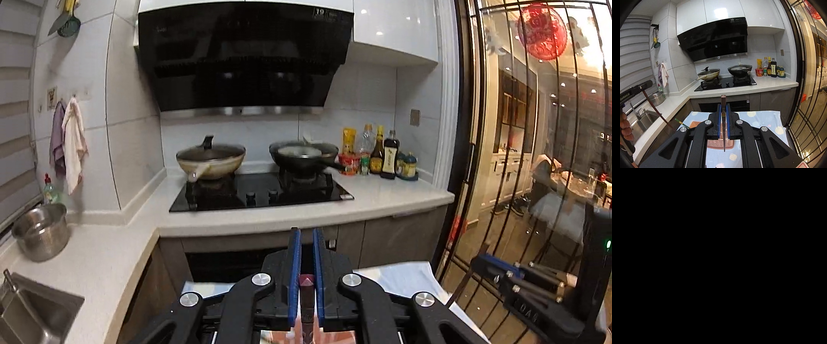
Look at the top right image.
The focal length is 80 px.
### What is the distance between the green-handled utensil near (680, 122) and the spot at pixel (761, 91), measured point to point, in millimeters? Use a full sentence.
The spot at pixel (761, 91) lies at a distance from the green-handled utensil near (680, 122) of about 728 mm.

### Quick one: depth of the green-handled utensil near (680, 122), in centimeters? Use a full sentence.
In camera coordinates, the green-handled utensil near (680, 122) has a depth of 26.8 cm.

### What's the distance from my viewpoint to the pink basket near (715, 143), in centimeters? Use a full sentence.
The pink basket near (715, 143) lies at roughly 29.5 cm from the camera.

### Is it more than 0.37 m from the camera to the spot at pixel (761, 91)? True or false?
True

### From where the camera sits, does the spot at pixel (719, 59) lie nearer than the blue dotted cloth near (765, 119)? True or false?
False

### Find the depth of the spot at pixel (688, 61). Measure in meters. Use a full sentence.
The distance from the camera to the spot at pixel (688, 61) is 1.143 m.

